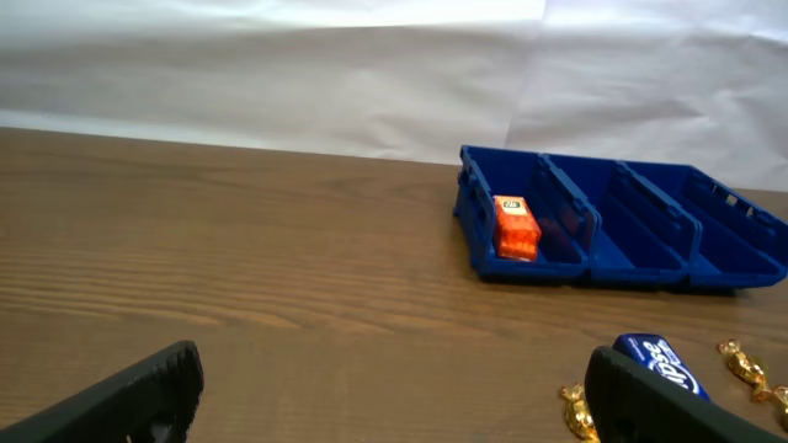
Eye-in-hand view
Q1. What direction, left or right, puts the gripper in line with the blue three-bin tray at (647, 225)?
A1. Right.

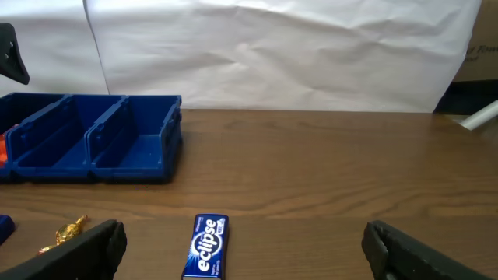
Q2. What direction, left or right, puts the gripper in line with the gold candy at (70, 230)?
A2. Left.

